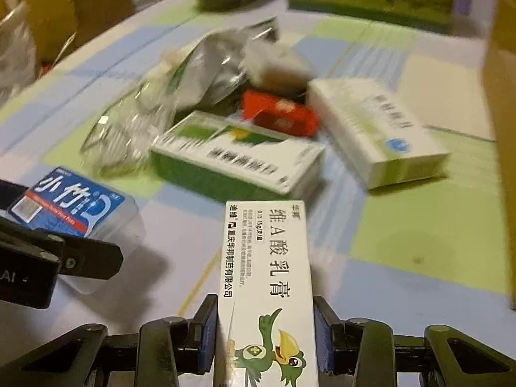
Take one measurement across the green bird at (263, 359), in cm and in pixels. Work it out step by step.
True size ≈ 1.9 cm
Opposite edges: (244, 369), (297, 343)
Apparent size = √((297 − 244)² + (369 − 343)²) = 59 px
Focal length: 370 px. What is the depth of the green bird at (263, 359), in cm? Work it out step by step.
Distance = focal length × true size / apparent size = 370 × 1.9 / 59 = 11.9 cm
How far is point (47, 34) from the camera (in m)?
1.01
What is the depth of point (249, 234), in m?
0.15
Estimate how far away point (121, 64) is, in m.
0.45
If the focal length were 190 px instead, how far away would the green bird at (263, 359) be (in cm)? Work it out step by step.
Distance = focal length × true size / apparent size = 190 × 1.9 / 59 = 6.1 cm
